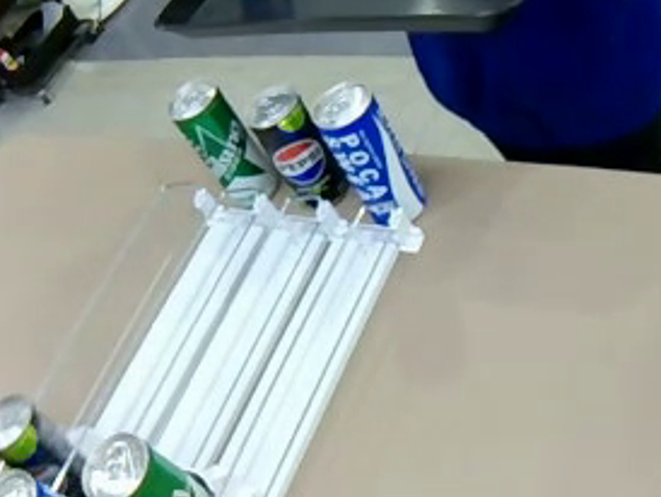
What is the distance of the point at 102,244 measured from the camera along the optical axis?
0.929 meters

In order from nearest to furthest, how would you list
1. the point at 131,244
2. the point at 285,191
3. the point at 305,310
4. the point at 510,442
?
1. the point at 510,442
2. the point at 305,310
3. the point at 285,191
4. the point at 131,244

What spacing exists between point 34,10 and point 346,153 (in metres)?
2.816

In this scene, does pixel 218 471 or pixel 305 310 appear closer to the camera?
pixel 218 471

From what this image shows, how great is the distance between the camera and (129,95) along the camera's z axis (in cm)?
272.2

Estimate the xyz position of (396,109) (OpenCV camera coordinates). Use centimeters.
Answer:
(16.4, -35.1, 218.5)

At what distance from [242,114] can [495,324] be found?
5.997 feet

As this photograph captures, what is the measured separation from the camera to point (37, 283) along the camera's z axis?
94.3 centimetres

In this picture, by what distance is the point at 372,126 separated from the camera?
27.18 inches

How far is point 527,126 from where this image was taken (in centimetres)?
92.4

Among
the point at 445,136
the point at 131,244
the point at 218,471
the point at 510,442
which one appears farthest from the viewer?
the point at 445,136

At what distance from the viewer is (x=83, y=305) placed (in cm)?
88.3

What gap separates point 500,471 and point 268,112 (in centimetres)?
35.8

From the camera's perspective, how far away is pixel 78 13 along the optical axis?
308.2 cm

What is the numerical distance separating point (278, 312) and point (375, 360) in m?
0.110

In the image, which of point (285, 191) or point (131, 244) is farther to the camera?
point (131, 244)

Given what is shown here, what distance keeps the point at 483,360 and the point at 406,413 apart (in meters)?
0.070

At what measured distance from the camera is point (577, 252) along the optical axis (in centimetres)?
66.4

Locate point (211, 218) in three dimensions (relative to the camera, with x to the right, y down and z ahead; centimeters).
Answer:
(-11.9, -3.0, 86.0)

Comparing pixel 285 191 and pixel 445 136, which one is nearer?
pixel 285 191

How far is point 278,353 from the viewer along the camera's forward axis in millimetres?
725

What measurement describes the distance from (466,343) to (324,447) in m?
0.135

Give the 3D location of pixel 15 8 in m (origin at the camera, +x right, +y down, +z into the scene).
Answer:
(-1.254, -0.938, 3.217)
